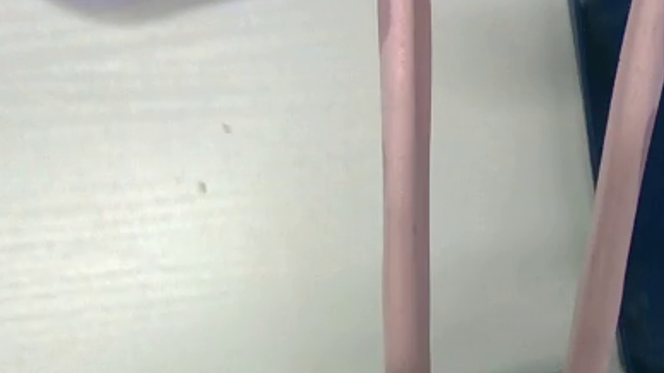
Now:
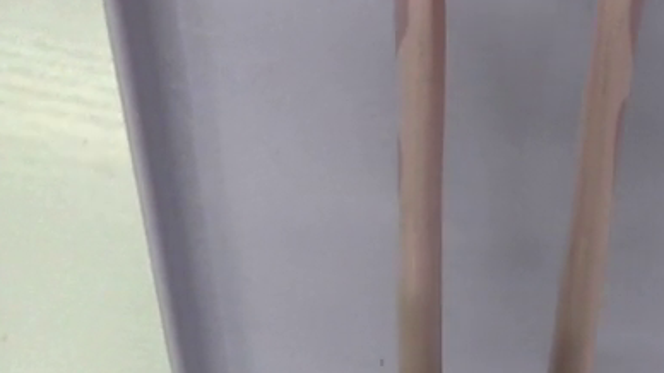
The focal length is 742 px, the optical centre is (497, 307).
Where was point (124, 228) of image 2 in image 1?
out of view
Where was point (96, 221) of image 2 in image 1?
out of view
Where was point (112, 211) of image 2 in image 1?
out of view
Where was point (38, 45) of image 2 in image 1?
out of view
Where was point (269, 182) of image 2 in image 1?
out of view
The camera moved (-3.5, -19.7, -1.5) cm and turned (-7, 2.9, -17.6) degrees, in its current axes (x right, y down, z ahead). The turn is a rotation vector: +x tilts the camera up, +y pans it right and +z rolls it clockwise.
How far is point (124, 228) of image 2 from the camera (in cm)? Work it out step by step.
Match in image 1: out of view, so can't triangulate
Depth ≈ 16.9 cm
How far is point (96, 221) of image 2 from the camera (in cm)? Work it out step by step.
Match in image 1: out of view, so can't triangulate
Depth ≈ 16.7 cm
